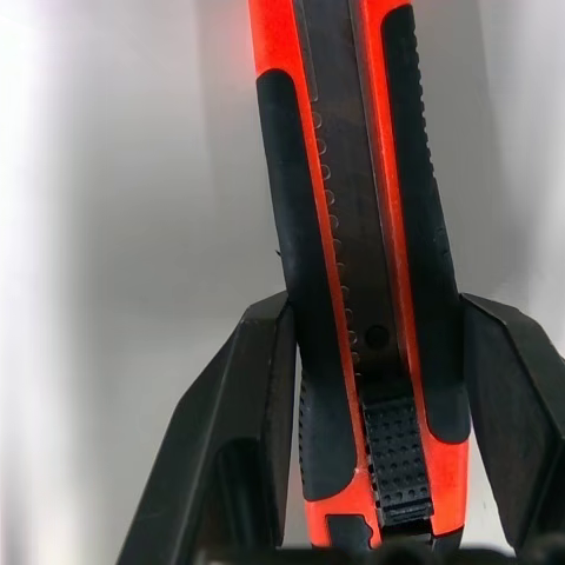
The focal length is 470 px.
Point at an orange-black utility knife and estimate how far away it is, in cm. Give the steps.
Location: (365, 247)
Edge pixels: (286, 281), (451, 262)
Apparent size = sqrt((451 - 286)**2 + (281 - 262)**2) = 166 px
Physical size ~ 3.2 cm
Distance = focal length * physical size / apparent size = 470 * 3.2 / 166 = 9.1 cm
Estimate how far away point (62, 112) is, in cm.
9.3
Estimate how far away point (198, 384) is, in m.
0.070
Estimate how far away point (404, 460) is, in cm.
9.6
